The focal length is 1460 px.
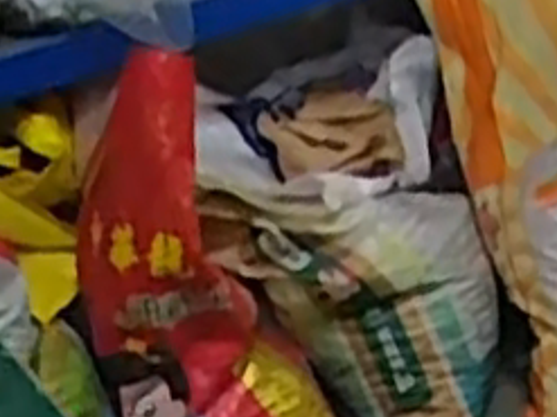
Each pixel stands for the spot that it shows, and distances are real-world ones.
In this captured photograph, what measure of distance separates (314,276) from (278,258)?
53 mm

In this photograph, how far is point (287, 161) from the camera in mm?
2052

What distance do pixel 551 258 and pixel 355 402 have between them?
0.32m

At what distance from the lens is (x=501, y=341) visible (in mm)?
1950

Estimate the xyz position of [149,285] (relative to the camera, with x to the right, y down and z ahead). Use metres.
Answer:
(-0.153, 0.092, 1.748)

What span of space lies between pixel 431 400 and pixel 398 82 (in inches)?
20.15

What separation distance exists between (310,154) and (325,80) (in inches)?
10.39

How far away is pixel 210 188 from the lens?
2.03m

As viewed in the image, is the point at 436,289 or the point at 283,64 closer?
the point at 436,289

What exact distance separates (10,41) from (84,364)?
1.367 feet

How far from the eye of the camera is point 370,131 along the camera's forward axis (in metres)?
2.08

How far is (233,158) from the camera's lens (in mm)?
2087

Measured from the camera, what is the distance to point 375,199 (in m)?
1.97

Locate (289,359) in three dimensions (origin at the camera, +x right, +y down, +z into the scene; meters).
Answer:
(0.015, 0.205, 1.974)

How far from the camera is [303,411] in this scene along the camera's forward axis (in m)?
1.94

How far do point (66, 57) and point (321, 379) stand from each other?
1.840ft

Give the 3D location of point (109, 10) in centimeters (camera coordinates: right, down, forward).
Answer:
(-21.9, -25.8, 191.2)

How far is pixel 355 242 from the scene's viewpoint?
6.318 ft

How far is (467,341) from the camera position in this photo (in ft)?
6.32
